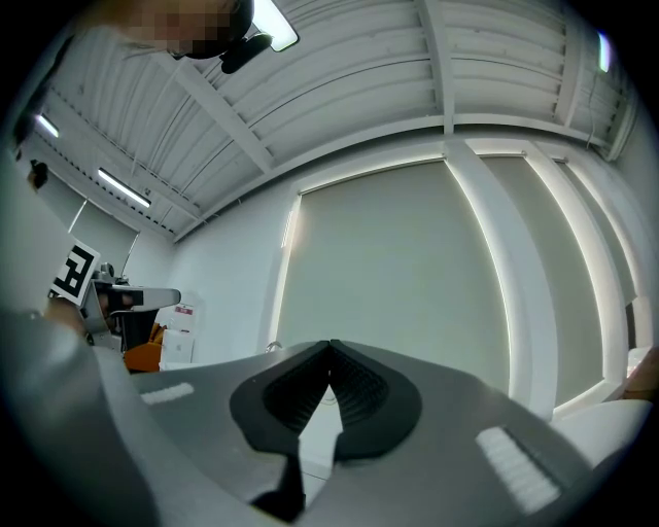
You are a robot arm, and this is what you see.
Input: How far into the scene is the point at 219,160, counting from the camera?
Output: About 5.0 feet.
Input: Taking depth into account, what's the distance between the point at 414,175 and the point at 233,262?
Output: About 6.5 feet.
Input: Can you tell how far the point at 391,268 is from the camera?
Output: About 3.2 feet.
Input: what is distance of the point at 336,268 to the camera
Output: About 3.8 feet.
